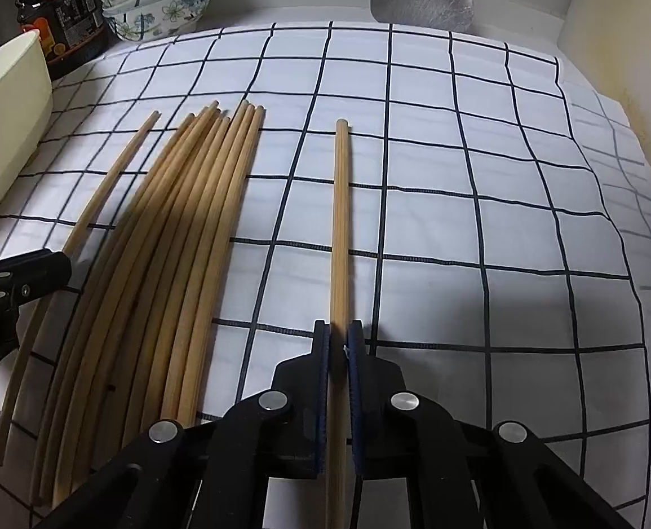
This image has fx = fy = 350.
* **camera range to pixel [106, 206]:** 16.6 centimeters
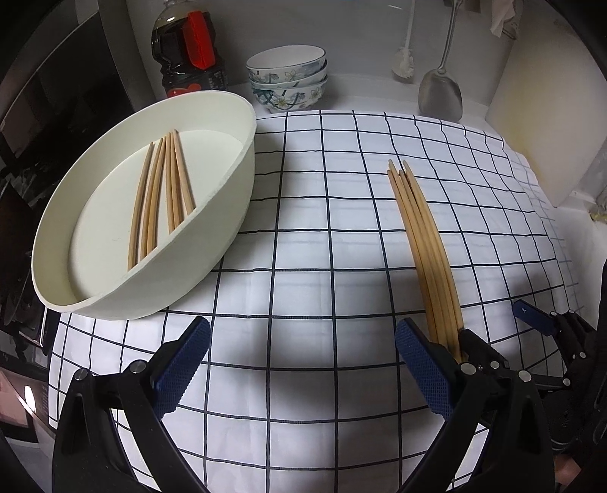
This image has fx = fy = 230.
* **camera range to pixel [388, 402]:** 13.4 centimeters
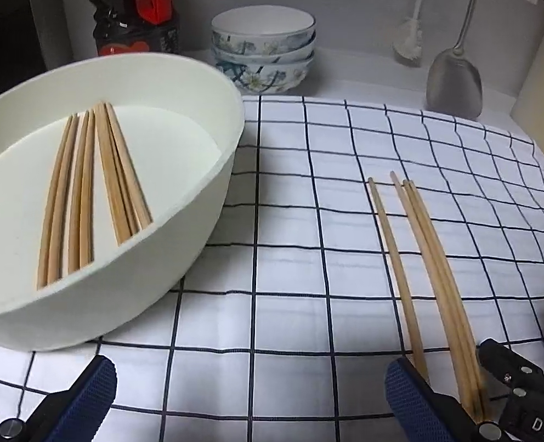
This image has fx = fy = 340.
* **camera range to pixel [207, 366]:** 17.0 centimeters
